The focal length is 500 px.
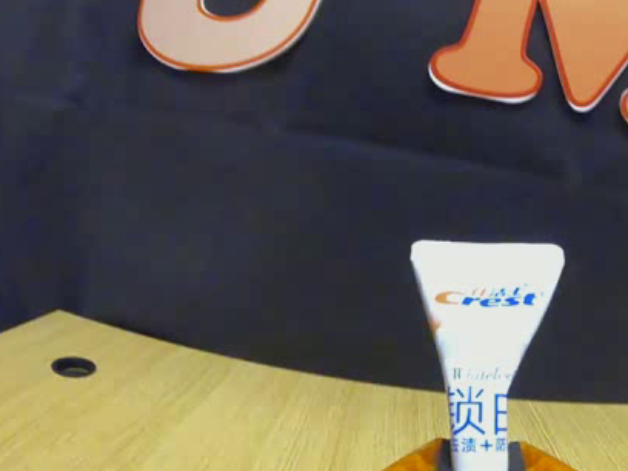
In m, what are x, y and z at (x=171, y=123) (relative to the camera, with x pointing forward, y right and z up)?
(0.611, -0.193, 0.158)

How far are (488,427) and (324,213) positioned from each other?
18.31 inches

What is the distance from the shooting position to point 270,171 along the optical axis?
58.1 centimetres

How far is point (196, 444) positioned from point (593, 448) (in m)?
0.422

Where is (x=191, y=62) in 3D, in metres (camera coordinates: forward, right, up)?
(0.590, -0.171, 0.244)

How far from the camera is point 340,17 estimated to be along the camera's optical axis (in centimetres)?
52.8

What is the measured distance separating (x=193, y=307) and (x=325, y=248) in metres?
0.213

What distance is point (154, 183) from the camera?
629 mm

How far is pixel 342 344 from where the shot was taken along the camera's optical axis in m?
0.600

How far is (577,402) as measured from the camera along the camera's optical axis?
0.549 metres

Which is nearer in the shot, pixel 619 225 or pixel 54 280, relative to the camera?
pixel 619 225

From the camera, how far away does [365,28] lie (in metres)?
0.522

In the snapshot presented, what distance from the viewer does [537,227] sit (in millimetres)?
510

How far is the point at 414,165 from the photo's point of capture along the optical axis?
20.99 inches

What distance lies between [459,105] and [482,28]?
0.349 feet

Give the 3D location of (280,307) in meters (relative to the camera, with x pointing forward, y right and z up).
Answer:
(0.612, -0.044, -0.100)

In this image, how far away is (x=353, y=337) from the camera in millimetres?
595

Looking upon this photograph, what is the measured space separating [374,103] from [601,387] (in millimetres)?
500

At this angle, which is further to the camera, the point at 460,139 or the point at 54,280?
the point at 54,280

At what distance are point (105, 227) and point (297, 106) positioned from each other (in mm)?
335
